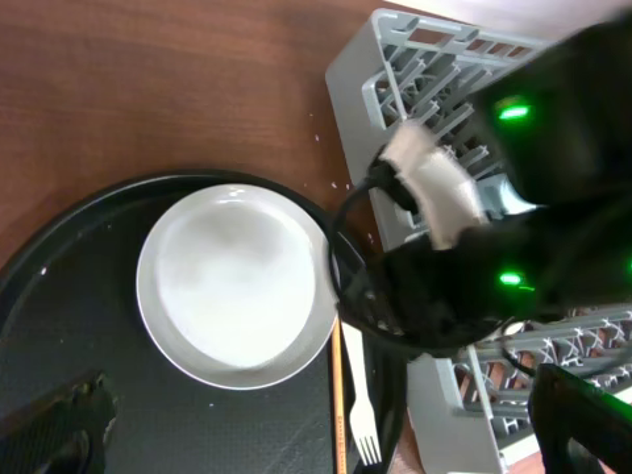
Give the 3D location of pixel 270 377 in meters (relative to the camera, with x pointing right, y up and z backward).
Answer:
(-0.040, -0.124, -0.378)

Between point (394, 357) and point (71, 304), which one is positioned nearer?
point (71, 304)

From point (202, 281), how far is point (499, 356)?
1.056 feet

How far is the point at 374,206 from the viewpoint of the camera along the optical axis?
473mm

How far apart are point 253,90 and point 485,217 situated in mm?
320

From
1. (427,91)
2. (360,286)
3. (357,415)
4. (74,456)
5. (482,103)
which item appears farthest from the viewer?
(427,91)

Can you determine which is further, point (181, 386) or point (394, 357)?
point (394, 357)

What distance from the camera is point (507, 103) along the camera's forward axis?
0.177 meters

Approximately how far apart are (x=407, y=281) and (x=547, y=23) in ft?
2.322

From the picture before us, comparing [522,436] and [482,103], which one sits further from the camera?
[522,436]

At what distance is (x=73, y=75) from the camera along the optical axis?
40.6 cm

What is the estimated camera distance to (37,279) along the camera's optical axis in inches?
13.38

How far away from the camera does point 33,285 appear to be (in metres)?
0.338

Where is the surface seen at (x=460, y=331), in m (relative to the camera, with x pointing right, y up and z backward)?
(0.081, -0.053, -0.238)

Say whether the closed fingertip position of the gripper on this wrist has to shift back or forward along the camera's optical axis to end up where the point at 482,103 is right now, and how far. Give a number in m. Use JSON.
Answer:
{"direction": "forward", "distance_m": 0.090}

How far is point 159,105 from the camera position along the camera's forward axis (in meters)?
0.432

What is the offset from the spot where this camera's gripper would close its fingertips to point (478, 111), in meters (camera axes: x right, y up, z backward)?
(0.071, 0.090, -0.093)

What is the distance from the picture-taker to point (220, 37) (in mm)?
487

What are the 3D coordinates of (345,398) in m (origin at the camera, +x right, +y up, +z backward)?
(0.029, -0.155, -0.410)

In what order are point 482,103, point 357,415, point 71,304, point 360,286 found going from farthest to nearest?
1. point 357,415
2. point 71,304
3. point 360,286
4. point 482,103

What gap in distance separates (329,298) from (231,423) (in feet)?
0.471

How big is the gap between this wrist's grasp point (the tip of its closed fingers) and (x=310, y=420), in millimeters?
326

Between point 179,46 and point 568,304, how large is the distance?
0.443 meters

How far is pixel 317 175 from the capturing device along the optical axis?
0.482 metres

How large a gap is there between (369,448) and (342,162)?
305mm

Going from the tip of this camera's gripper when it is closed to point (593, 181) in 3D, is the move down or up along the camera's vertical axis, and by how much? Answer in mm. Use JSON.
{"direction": "up", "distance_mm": 57}

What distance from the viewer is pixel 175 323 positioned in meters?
0.370
